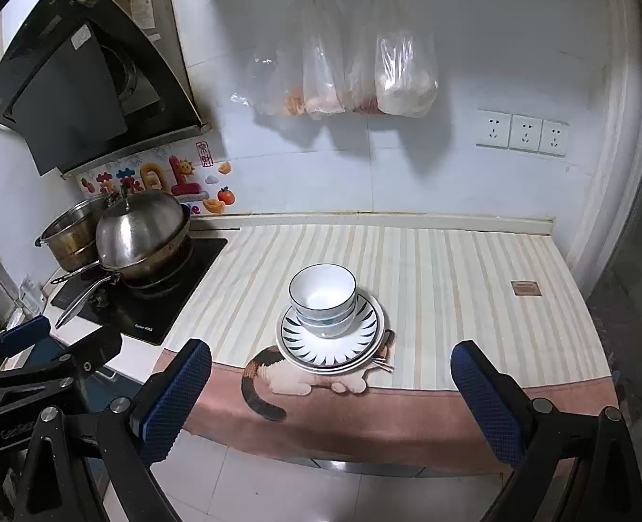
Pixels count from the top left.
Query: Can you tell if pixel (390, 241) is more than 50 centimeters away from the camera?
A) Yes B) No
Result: A
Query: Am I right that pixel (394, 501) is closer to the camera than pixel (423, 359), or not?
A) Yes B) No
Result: B
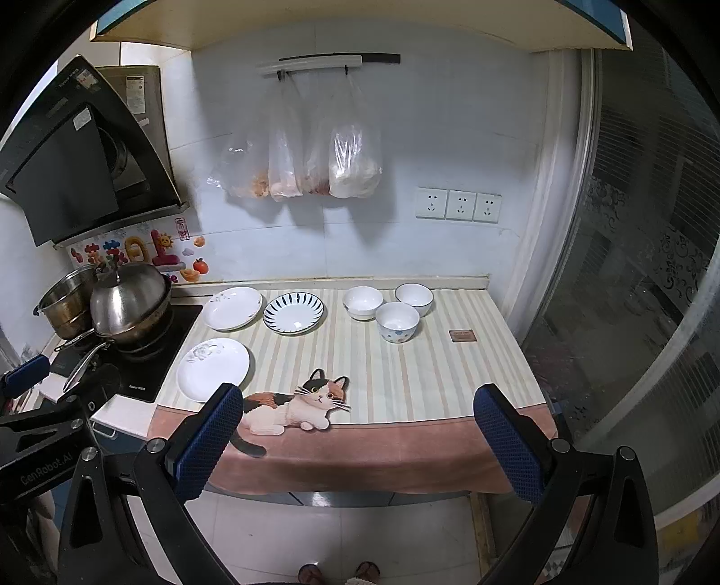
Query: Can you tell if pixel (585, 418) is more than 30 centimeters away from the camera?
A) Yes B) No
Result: A
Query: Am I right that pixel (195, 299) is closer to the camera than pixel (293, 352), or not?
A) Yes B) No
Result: B
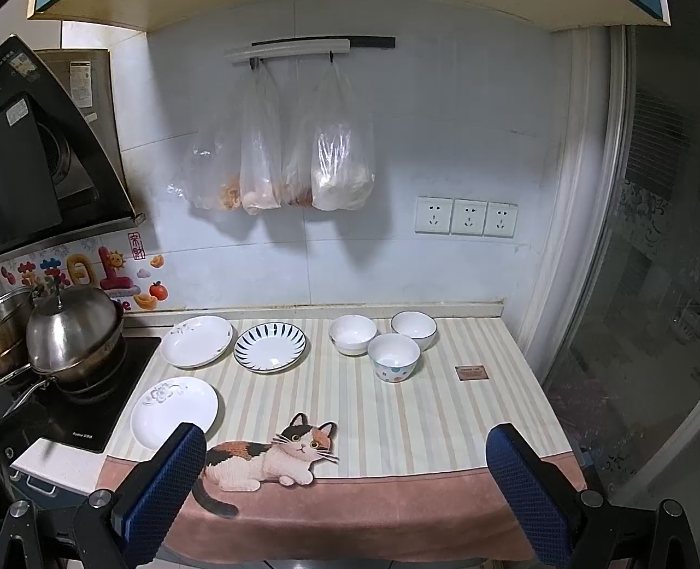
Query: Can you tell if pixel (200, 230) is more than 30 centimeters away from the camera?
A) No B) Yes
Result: B
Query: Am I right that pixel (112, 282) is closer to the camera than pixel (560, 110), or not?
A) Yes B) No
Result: B
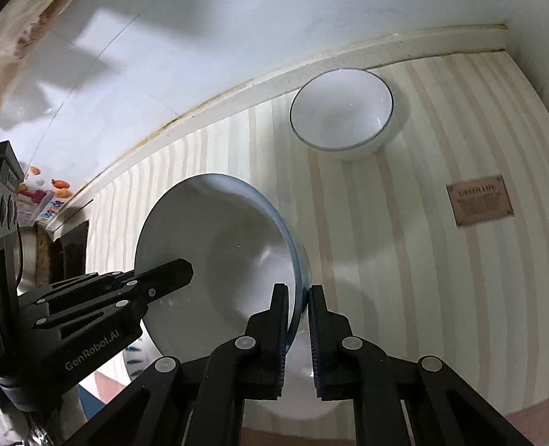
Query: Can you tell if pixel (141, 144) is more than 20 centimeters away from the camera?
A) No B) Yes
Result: B
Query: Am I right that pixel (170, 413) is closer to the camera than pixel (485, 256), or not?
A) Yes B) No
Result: A
